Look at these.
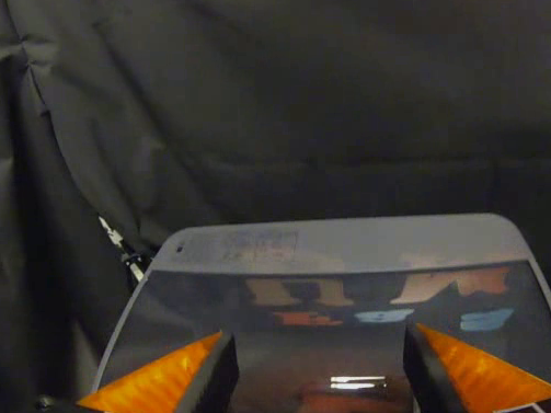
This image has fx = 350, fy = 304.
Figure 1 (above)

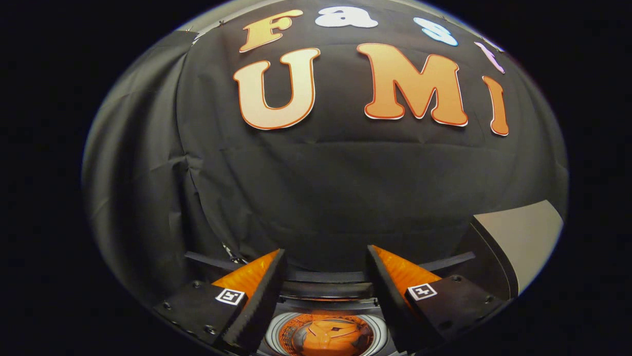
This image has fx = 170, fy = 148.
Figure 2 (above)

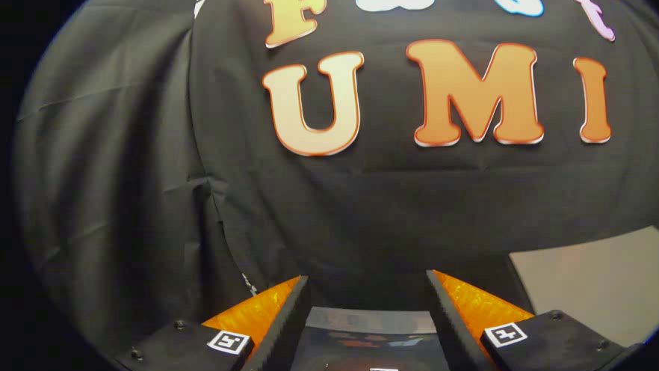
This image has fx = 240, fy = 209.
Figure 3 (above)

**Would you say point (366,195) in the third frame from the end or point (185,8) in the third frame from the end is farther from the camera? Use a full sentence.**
In terms of distance to the camera, between point (366,195) in the third frame from the end and point (185,8) in the third frame from the end the larger belongs to point (366,195) in the third frame from the end.

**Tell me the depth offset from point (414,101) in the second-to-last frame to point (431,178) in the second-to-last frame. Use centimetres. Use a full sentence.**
Along the optical axis, point (431,178) in the second-to-last frame is offset behind point (414,101) in the second-to-last frame by 7.4 centimetres.

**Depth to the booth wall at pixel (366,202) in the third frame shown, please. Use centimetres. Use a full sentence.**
Relative to the camera, the booth wall at pixel (366,202) in the third frame shown sits at a depth of 68.9 centimetres.

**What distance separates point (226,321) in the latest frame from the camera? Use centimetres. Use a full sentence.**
Along the camera's viewing axis, point (226,321) in the latest frame is 9.1 centimetres out.

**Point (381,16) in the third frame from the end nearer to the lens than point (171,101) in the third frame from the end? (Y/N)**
Y

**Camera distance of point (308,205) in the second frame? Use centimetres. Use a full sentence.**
From where the picture was taken, point (308,205) in the second frame is about 59.1 centimetres away.

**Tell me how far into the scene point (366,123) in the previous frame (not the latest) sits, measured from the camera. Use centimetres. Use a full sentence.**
The camera sees point (366,123) in the previous frame (not the latest) at a depth of 45.6 centimetres.

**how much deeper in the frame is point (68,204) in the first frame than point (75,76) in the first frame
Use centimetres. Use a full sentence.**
The camera's distance to point (68,204) in the first frame is greater than its distance to point (75,76) in the first frame by 11.2 centimetres.

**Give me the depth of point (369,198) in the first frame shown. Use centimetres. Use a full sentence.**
The distance between the lens and point (369,198) in the first frame shown is 65.2 centimetres.

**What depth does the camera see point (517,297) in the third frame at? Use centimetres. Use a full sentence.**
The distance from the camera to point (517,297) in the third frame is 23.4 centimetres.

